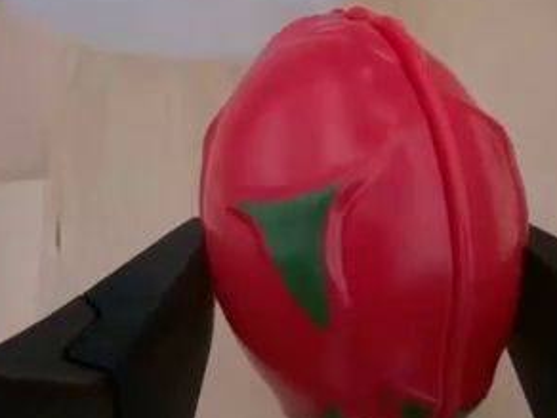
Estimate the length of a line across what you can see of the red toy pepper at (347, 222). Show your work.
Real size ≈ 5.3 cm
Opposite edges: (225, 105), (495, 364)
Apparent size = √((495 − 225)² + (364 − 105)²) = 374 px
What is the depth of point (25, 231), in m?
0.197
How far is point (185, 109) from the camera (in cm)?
20.6
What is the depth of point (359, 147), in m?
0.080
